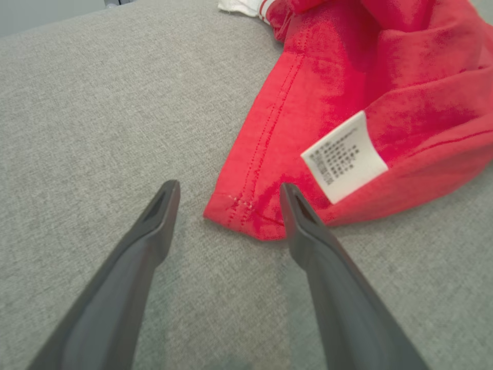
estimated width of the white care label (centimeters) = 2.5
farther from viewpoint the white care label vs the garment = garment
